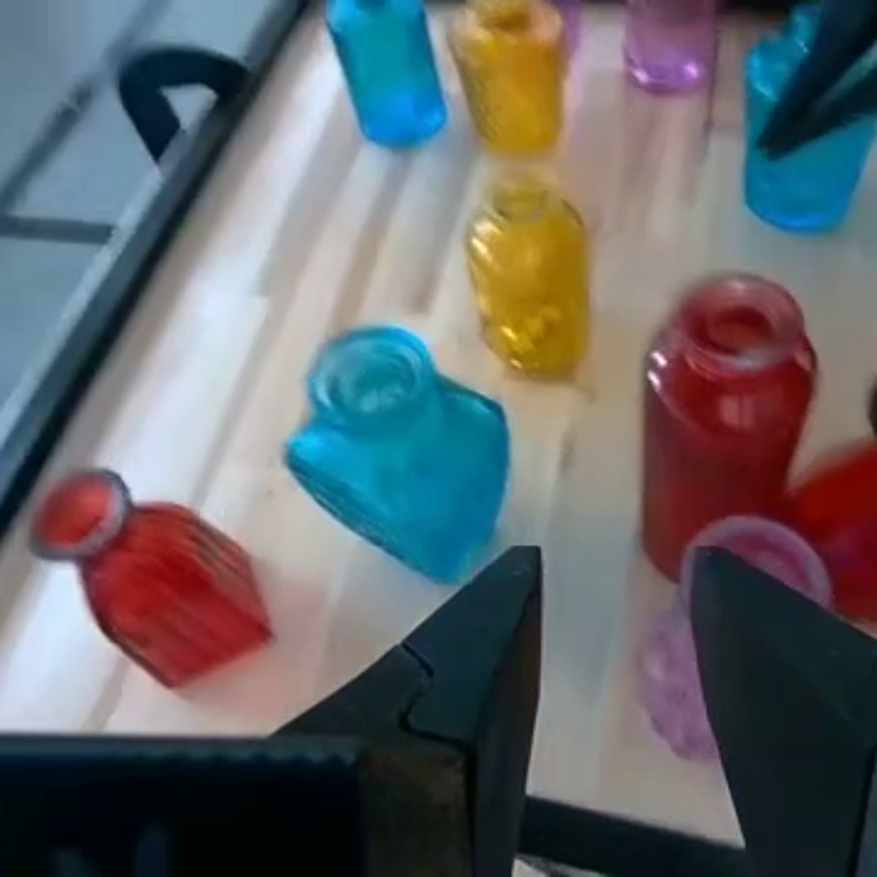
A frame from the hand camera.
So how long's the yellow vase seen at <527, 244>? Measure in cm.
The longest measurement of the yellow vase seen at <527, 244> is around 10.5 cm.
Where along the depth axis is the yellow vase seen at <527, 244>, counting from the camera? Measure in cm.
The photo places the yellow vase seen at <527, 244> at a depth of 36.6 cm.
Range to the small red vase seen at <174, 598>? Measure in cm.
Along the camera's viewing axis, the small red vase seen at <174, 598> is 31.0 cm out.
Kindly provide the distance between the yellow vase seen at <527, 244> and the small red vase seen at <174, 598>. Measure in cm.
The estimated distance from the small red vase seen at <174, 598> to the yellow vase seen at <527, 244> is 21.3 cm.
